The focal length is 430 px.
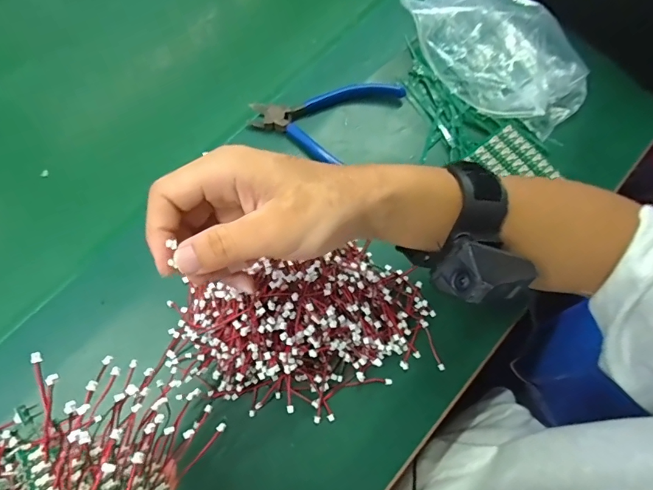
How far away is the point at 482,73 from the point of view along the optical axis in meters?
0.449

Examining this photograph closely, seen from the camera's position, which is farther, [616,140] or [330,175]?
[616,140]

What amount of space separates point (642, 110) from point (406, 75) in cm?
25.0

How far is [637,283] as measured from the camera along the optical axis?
28.3 cm

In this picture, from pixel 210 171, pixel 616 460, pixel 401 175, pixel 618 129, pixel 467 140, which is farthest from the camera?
pixel 618 129

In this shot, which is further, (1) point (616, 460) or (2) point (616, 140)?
(2) point (616, 140)

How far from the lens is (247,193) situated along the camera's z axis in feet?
0.740

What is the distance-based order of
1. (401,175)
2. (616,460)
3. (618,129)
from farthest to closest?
1. (618,129)
2. (616,460)
3. (401,175)

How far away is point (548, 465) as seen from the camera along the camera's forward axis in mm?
341

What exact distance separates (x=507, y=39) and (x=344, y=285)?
0.995ft

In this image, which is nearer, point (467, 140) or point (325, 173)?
point (325, 173)

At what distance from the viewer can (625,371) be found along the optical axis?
1.039 feet

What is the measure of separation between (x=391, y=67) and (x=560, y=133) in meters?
0.177

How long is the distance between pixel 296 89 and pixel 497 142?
0.662 feet

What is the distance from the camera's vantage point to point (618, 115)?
47.5 cm

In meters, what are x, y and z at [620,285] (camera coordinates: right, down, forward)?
(0.195, 0.028, 0.295)

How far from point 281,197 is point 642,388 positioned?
29.5 cm

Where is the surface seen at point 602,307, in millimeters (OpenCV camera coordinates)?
(197, 46, 315)

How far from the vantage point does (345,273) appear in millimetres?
339

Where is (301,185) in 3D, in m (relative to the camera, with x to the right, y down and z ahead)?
(-0.013, -0.029, 0.223)

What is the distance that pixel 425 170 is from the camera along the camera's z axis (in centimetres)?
26.0

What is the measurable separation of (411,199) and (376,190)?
26mm

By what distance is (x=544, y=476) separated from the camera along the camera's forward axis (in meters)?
0.341
